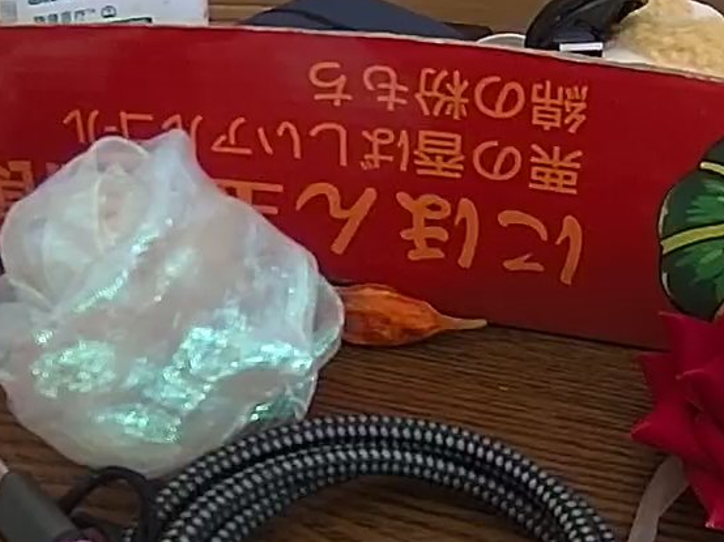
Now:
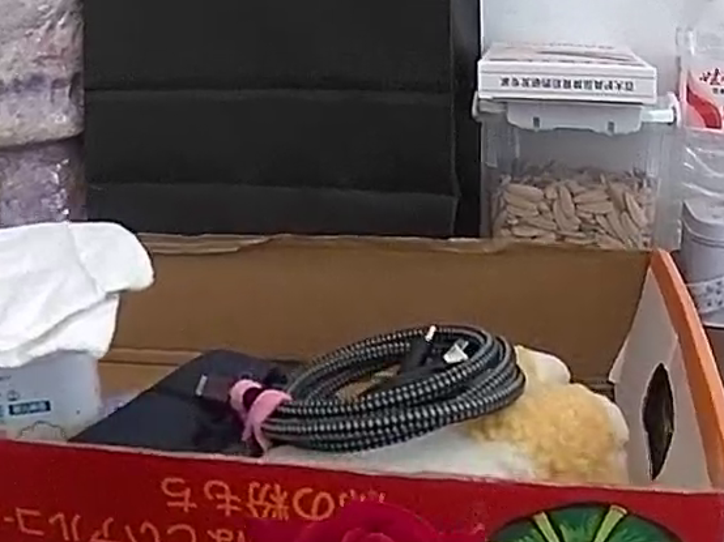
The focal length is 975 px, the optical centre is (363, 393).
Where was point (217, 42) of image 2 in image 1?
out of view
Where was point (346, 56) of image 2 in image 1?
out of view
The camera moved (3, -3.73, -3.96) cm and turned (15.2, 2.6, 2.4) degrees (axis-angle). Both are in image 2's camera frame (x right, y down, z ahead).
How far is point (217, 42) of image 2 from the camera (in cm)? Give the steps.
Match in image 1: out of view, so can't triangulate
Depth by eye ~ 59.1 cm
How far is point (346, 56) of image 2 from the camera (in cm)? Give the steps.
Match in image 1: out of view, so can't triangulate
Depth by eye ~ 57.1 cm
